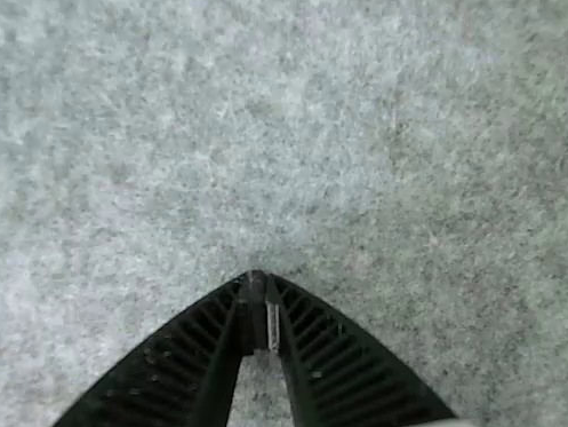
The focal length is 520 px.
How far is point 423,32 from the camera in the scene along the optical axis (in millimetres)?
112

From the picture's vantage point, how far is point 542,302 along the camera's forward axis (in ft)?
0.391

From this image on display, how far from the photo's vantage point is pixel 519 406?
4.82 inches

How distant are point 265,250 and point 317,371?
0.034 metres

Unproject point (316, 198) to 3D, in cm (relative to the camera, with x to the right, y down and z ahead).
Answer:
(0.7, -0.3, 11.6)

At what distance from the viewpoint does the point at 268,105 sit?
0.374 ft

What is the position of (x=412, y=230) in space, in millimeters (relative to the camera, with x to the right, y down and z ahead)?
(29, 4, 117)

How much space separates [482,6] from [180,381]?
0.097m

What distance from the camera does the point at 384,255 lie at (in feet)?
0.387

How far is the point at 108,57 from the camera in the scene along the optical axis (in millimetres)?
113

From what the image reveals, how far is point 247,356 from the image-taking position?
120 mm

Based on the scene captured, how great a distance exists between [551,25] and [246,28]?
0.216 feet

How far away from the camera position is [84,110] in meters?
0.114

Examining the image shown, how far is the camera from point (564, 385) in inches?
4.79

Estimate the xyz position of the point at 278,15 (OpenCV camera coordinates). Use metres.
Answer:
(-0.001, -0.043, 0.112)

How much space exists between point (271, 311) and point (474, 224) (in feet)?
0.163

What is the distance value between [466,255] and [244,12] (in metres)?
0.073

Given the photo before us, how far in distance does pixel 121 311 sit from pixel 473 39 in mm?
99
